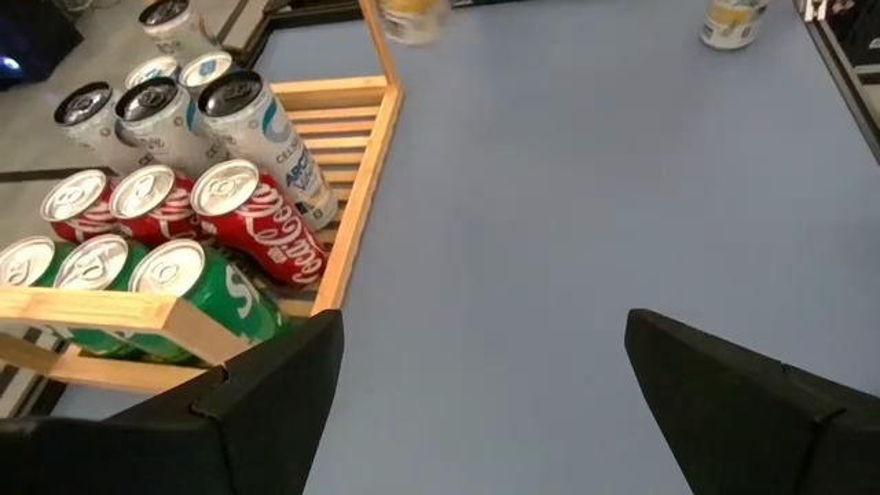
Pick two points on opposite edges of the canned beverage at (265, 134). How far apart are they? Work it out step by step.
Real size: about 14.8 cm
Edges: (215, 81), (336, 210)
Apparent size = sqrt((336 - 215)^2 + (210 - 81)^2) = 177 px
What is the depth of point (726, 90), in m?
0.462
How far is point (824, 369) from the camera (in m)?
0.299
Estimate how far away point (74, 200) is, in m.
0.334
